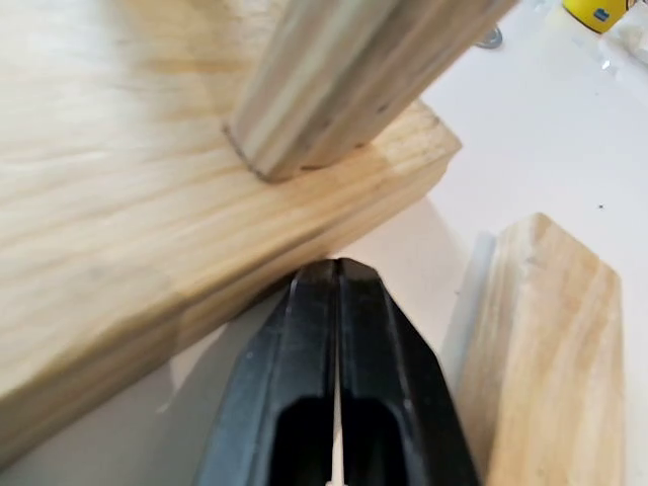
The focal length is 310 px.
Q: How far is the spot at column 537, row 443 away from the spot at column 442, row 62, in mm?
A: around 88 millimeters
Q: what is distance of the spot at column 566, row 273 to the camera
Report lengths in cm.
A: around 10.3 centimeters
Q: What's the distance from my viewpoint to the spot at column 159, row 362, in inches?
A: around 2.9 inches
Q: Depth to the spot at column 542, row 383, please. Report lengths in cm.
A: around 8.1 centimeters
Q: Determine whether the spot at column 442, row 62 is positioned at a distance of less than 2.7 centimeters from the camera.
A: no
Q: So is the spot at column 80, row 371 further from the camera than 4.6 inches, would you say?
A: no
